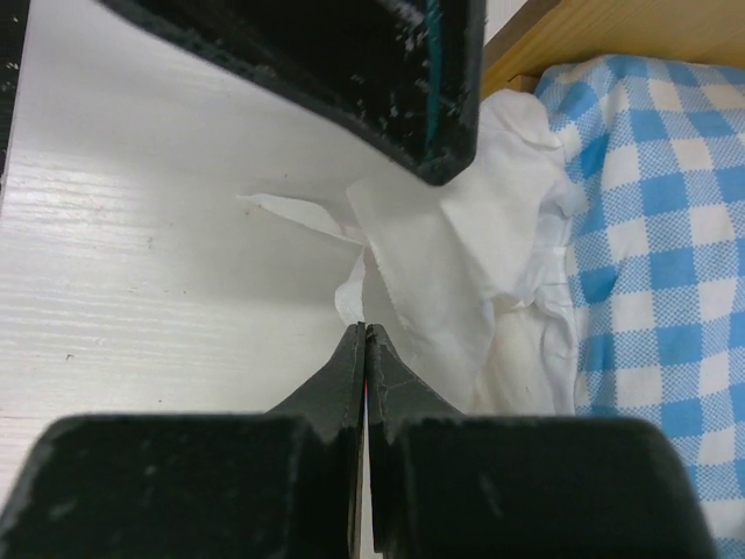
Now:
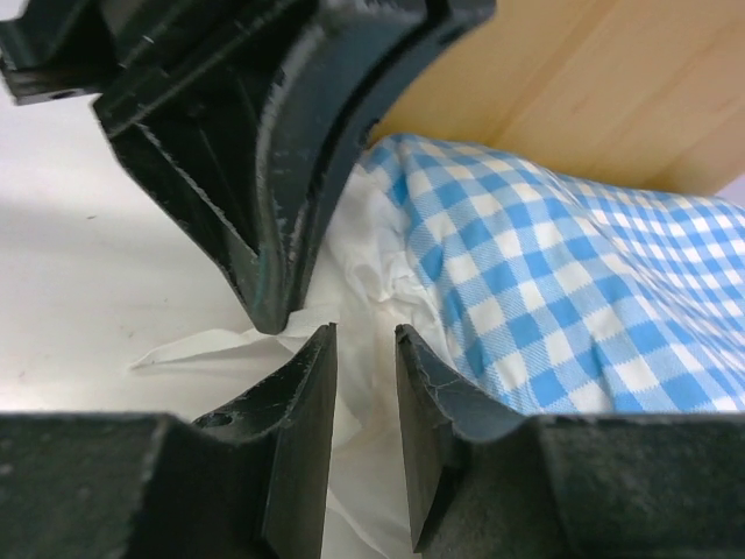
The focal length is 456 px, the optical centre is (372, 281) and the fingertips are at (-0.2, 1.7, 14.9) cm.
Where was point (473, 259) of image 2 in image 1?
[654, 304]
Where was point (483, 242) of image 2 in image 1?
[679, 287]
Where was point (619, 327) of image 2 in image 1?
out of view
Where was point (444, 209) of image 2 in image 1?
[643, 215]
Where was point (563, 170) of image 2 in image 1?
out of view
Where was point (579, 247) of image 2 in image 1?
out of view
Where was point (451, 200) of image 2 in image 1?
[659, 207]
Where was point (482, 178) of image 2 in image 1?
[725, 172]
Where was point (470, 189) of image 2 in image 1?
[698, 193]
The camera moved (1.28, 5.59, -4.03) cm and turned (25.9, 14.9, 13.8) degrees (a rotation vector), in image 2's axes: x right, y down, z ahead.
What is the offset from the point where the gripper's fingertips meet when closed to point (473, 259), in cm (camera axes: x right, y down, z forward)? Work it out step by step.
Same point in image 1: (654, 304)
Lens distortion: small
With the camera's turn undone = (654, 304) rotated by (-25.9, -14.9, -13.8) degrees = (550, 456)
Parallax in y = 456 - 259 = 197 px
Pixels from centre = 456 - 281 = 175 px
Depth = (focal length * move down - pixels from centre * move ahead) / parallax = (456 * 5.59 - 175 * (-4.03)) / 197 = (2549.04 - (-705.25)) / 197 = 3254.29 / 197 = 16.5 cm
Right of the camera = (x - centre x) * depth / focal length = (473 - 372) * 16.5 / 456 = 3.7 cm
Down from the camera = (y - centre y) * depth / focal length = (259 - 281) * 16.5 / 456 = -0.8 cm
Offset = (right, down, depth) - fingertips = (3.7, -0.8, 16.5) - (-0.2, 1.7, 14.9) = (3.9, -2.5, 1.6) cm
Between the fingers? no
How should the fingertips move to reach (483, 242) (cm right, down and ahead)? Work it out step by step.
Same point in image 1: (679, 287)
Lens distortion: small
With the camera's turn undone = (679, 287) rotated by (-25.9, -14.9, -13.8) degrees = (562, 433)
Parallax in y = 433 - 242 = 191 px
Pixels from centre = 433 - 281 = 152 px
Depth = (focal length * move down - pixels from centre * move ahead) / parallax = (456 * 5.59 - 152 * (-4.03)) / 191 = (2549.04 - (-612.56)) / 191 = 3161.6 / 191 = 16.6 cm
Right of the camera = (x - centre x) * depth / focal length = (483 - 372) * 16.6 / 456 = 4.0 cm
Down from the camera = (y - centre y) * depth / focal length = (242 - 281) * 16.6 / 456 = -1.4 cm
Offset = (right, down, depth) - fingertips = (4.0, -1.4, 16.6) - (-0.2, 1.7, 14.9) = (4.2, -3.1, 1.7) cm
Between the fingers? no
